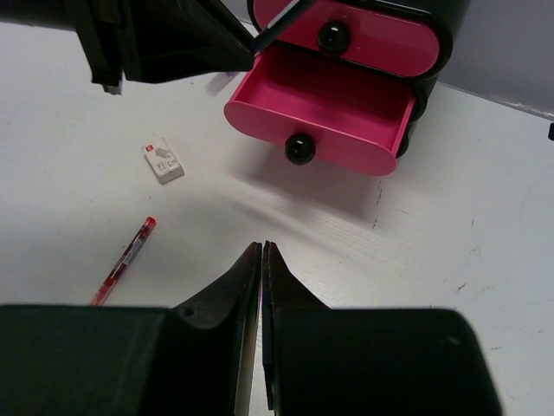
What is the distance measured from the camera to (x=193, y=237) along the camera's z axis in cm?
37.5

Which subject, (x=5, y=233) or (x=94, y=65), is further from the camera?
(x=5, y=233)

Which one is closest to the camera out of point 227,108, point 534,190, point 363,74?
point 227,108

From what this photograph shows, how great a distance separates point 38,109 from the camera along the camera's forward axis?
482 mm

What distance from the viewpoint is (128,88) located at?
501mm

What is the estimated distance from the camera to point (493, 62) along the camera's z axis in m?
0.461

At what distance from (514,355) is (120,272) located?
0.391 metres

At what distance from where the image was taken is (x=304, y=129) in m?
0.318

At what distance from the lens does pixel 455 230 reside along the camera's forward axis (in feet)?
1.226

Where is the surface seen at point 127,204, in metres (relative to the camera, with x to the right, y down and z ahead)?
(-0.177, -0.011, 0.399)

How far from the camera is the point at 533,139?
43.6cm

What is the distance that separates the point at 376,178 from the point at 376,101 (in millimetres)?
92

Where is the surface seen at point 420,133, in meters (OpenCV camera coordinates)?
(0.189, -0.106, 0.445)

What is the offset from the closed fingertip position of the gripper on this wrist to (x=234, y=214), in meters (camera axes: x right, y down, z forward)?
(-0.043, -0.015, 0.239)

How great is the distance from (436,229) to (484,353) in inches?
5.10

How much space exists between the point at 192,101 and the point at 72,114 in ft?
0.561

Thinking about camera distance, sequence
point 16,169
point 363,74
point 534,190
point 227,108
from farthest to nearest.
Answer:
point 16,169 → point 534,190 → point 363,74 → point 227,108

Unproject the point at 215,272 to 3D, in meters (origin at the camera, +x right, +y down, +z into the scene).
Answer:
(-0.065, 0.062, 0.354)

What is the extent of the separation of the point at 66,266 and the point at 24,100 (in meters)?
0.296

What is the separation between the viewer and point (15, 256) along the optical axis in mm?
367

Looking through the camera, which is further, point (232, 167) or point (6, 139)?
point (6, 139)

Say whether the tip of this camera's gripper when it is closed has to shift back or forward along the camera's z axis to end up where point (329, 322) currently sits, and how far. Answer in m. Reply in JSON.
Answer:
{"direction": "back", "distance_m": 0.116}

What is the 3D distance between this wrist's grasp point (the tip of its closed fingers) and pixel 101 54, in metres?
0.146

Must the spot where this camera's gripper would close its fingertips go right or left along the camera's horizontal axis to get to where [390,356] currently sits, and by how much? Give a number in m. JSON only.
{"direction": "right", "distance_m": 0.017}

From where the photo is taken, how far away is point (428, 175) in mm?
411

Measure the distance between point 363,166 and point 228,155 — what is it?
183 millimetres

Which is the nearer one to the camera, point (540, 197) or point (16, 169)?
point (540, 197)
